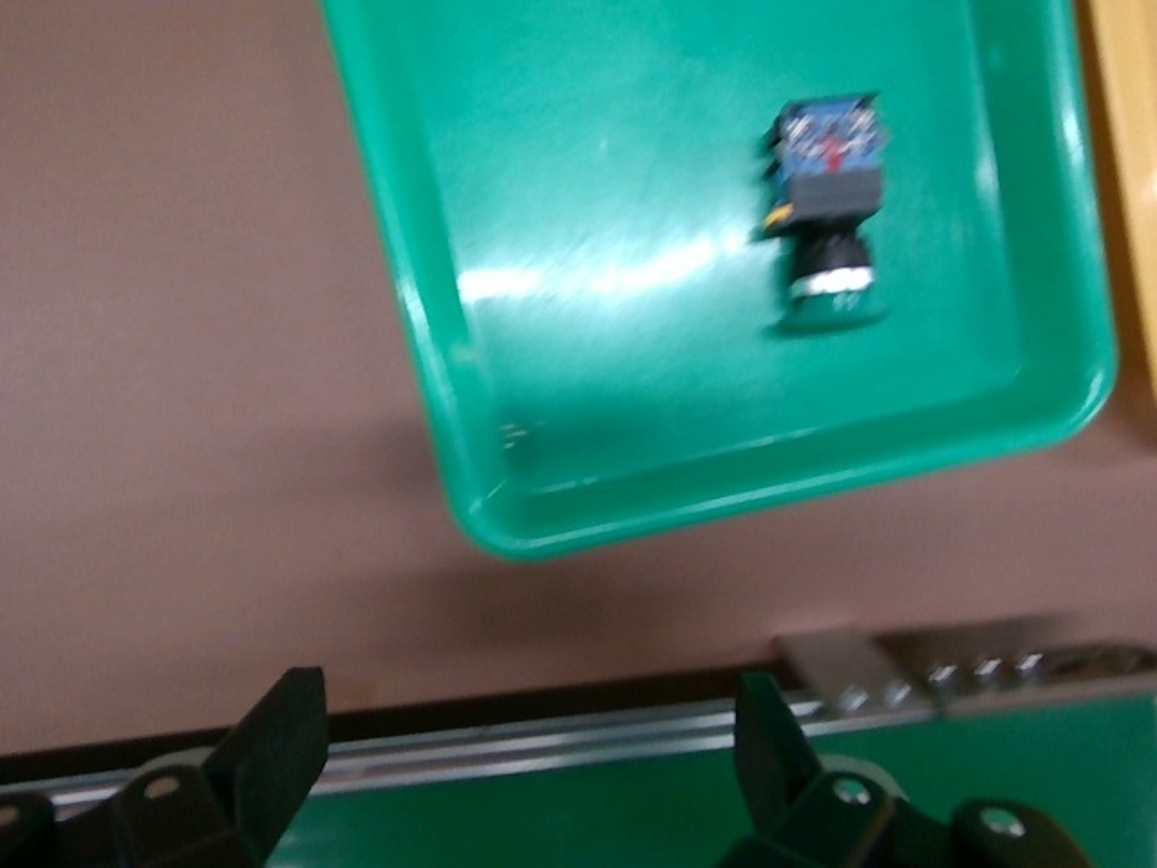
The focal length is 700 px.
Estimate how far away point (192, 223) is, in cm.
27.7
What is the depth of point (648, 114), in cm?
26.7
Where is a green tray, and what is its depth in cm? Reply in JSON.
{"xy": [568, 161], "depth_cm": 27.0}
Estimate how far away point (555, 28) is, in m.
0.263
